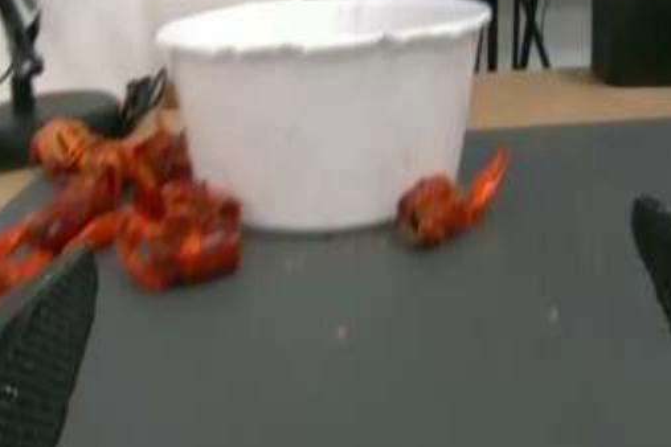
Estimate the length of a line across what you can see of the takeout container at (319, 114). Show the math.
Actual size: about 17.7 cm
Edges: (184, 124), (469, 103)
Size in pixels = sqrt((469 - 184)^2 + (124 - 103)^2) = 286 px
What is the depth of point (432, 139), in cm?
38.4
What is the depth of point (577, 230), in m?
0.375
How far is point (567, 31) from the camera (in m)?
2.636
